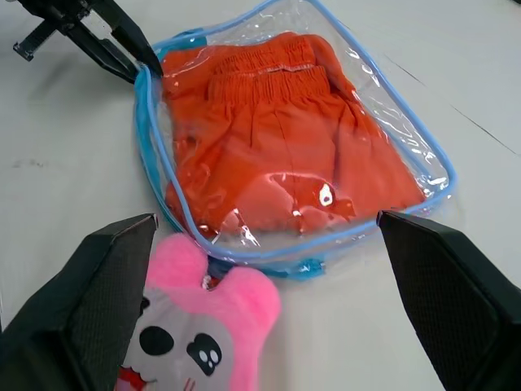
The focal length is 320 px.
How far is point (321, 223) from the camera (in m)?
0.209
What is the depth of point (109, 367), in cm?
6.9
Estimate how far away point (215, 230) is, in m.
0.198
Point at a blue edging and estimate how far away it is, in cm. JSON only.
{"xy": [171, 42], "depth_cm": 29.9}
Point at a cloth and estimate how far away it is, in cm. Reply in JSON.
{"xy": [279, 148], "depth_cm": 22.5}
